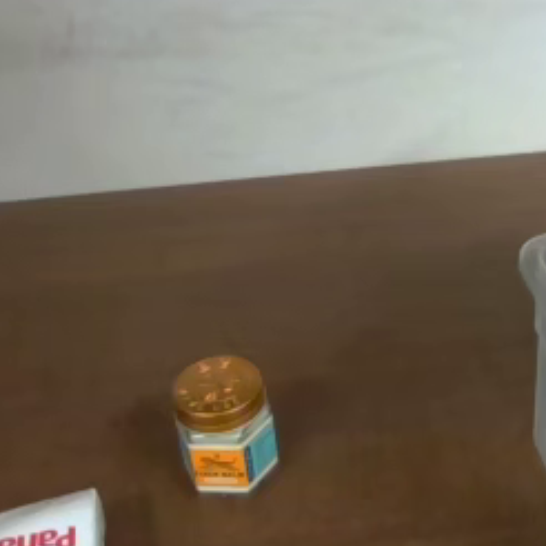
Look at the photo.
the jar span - 5.8 centimetres.
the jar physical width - 3.8 centimetres.
